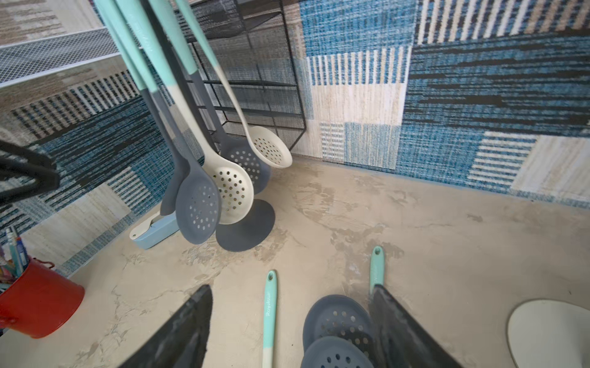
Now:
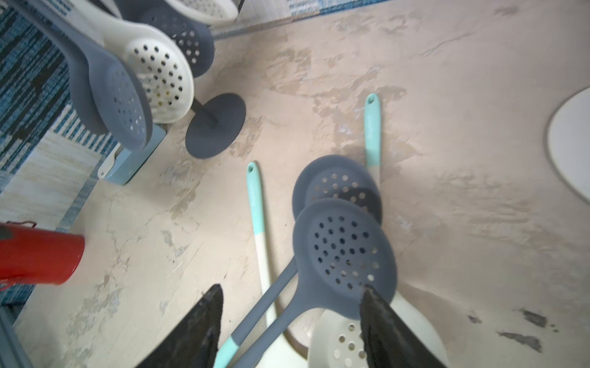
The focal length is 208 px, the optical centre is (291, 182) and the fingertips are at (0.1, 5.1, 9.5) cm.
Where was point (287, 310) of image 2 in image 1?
out of view
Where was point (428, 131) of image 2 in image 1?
[419, 294]
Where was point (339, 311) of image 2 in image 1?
out of view
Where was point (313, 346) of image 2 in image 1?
out of view
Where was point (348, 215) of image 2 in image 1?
[354, 358]
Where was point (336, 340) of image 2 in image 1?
out of view
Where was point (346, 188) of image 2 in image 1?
[353, 328]
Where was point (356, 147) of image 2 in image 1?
[362, 288]
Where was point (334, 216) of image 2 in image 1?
[341, 355]
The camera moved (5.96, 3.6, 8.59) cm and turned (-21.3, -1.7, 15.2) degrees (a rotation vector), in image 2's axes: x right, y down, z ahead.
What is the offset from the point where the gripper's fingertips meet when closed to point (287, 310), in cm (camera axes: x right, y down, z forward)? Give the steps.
Match in image 1: out of view, so can't triangulate
Estimated depth: about 21.7 cm
Right of the camera: about -0.5 cm
Down from the camera: about 12.6 cm
Offset = (right, down, depth) - fingertips = (-0.5, 12.6, 21.7) - (0.1, 5.1, 9.5) = (-0.6, 7.5, 12.2) cm
Between the fingers? no
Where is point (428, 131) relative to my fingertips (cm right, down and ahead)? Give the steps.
Match in image 1: (419, 294)
Lens distortion: small, but non-square pixels can throw off triangulation
Estimated depth: about 24.5 cm
Right of the camera: about 16.2 cm
Down from the camera: about -5.6 cm
Offset = (right, down, depth) - fingertips = (16.2, -5.6, 24.5) - (0.1, 5.1, 9.5) = (16.1, -10.7, 15.0) cm
Between the fingers? no
